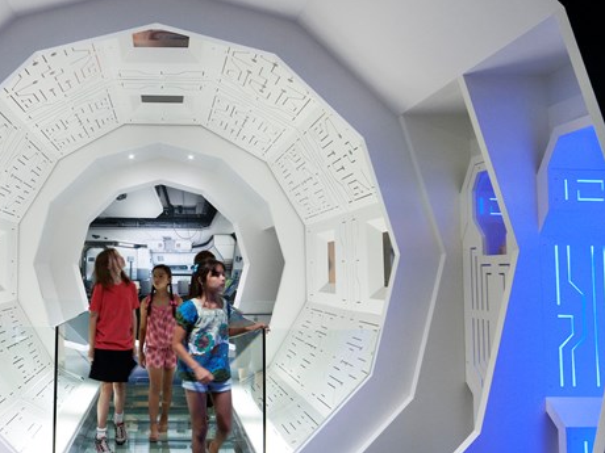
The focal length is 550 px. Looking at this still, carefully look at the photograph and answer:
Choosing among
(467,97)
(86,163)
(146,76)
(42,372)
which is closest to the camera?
(467,97)

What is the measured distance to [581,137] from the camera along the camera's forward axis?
3.46m

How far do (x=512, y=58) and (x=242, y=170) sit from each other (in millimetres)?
4416

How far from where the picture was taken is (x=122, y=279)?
458cm

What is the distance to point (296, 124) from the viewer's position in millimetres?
5534

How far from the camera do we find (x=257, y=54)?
450 cm

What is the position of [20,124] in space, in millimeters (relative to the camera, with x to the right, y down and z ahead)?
(-2785, -1020, 5011)

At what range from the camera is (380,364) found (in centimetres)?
411

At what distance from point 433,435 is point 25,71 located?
4.22 m

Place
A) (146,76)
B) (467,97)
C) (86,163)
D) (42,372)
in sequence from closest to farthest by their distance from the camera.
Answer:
(467,97), (42,372), (146,76), (86,163)

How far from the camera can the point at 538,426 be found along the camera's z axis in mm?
3428

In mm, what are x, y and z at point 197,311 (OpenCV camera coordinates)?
(-731, 584, 3614)

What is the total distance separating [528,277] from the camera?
3.43m

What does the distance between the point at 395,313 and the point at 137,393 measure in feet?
8.71

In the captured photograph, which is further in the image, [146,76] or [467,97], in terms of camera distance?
[146,76]

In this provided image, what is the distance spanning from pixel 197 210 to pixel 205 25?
37.9 feet

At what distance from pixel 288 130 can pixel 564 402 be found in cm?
351

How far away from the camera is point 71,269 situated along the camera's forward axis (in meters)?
8.13

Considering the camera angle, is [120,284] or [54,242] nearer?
[120,284]

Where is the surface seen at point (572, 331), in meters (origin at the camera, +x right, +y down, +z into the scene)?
(1.50, 0.63, 3.51)

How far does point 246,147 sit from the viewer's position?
23.2 ft

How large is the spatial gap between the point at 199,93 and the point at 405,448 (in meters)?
3.99
